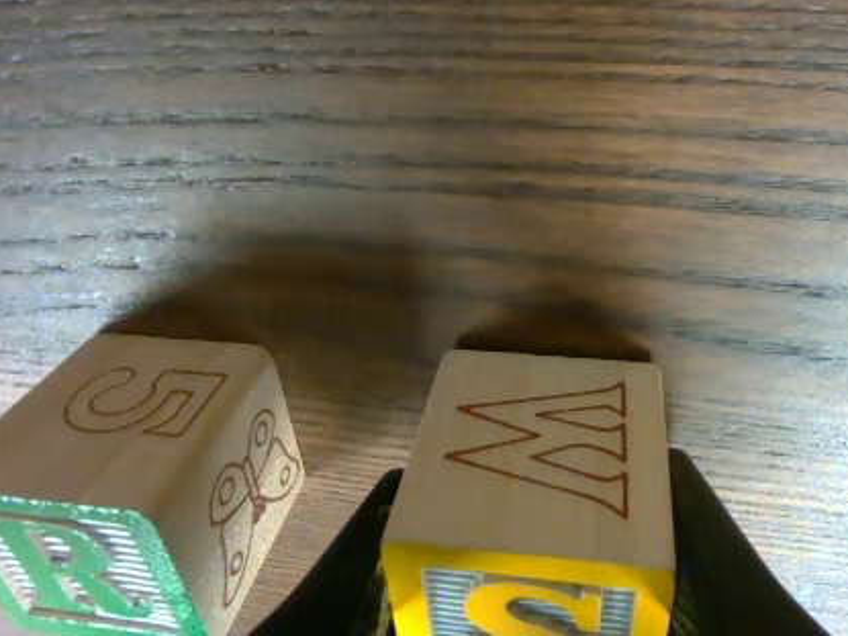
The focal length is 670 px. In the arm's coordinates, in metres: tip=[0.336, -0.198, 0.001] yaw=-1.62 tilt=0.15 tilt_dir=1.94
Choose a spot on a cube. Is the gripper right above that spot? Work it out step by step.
Cube: pixel (113, 502)
Going straight down, the gripper lands at: (523, 454)
Offset right in the picture ≈ -0.043 m
Offset up in the picture ≈ 0.016 m (measured in the arm's xy plane; from this camera angle, the point appears below the landing spot)
Picture right, in the arm's axes = (cos(yaw), sin(yaw)) = (cos(-1.62), sin(-1.62)) = (-0.049, -0.999)
Picture up, in the arm's axes = (-sin(yaw), cos(yaw)) = (0.999, -0.049)
Move = offset right × picture right + offset up × picture up = -0.043 × (-0.049, -0.999) + 0.016 × (0.999, -0.049) = (0.018, 0.042) m
New position = tip + move = (0.336, -0.198) + (0.018, 0.042) = (0.354, -0.156) m
Length of the move = √(0.018² + 0.042²) = 0.046 m
Lined up (within 0.02 m)? 0.046 ≥ 0.02, so no
